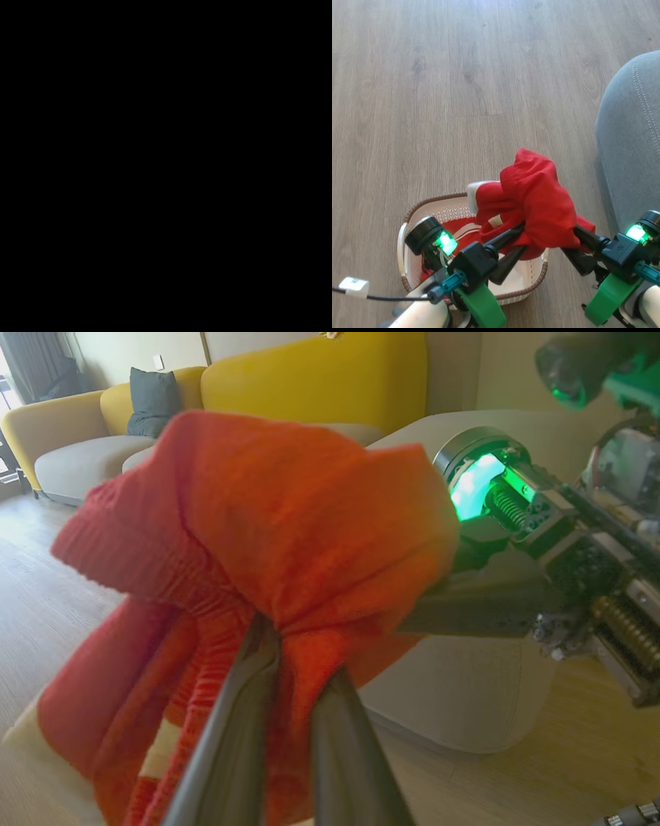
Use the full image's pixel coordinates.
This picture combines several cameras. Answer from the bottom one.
the dark pillow seen at (151, 397) z distance from camera = 1.63 metres.
the surface at (39, 653) z distance from camera = 0.89 metres.
the surface at (62, 632) z distance from camera = 0.95 metres.
the surface at (29, 495) z distance from camera = 2.39 metres.
the surface at (461, 775) z distance from camera = 0.57 metres.
the surface at (107, 358) z distance from camera = 2.29 metres.
dist the surface at (62, 632) to the dark pillow seen at (151, 397) = 1.30 metres.
